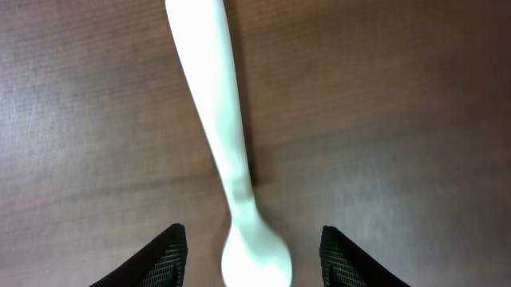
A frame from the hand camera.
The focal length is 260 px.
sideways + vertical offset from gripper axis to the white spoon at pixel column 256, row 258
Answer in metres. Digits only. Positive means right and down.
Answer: 0.002, 0.030
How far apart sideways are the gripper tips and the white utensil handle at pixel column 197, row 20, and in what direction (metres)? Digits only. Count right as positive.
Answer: -0.022
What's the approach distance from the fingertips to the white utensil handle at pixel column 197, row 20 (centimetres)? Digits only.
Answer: 3.8
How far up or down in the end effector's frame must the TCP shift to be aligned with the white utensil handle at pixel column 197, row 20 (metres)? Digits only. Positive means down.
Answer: -0.073
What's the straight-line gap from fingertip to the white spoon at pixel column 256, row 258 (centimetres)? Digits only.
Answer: 3.4
